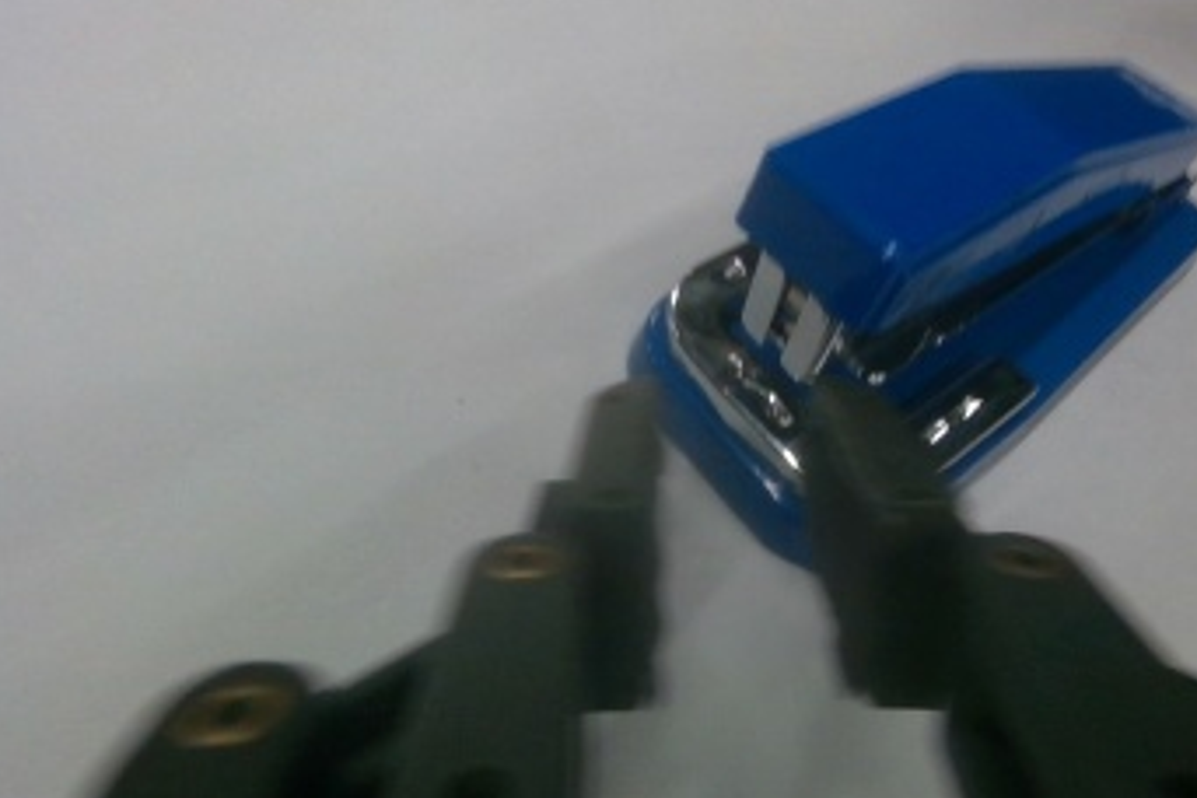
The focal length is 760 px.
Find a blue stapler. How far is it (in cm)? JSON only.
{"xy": [974, 225], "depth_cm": 9.2}
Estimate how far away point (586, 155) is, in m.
0.169
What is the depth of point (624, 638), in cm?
7.8
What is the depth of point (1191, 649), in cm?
12.1
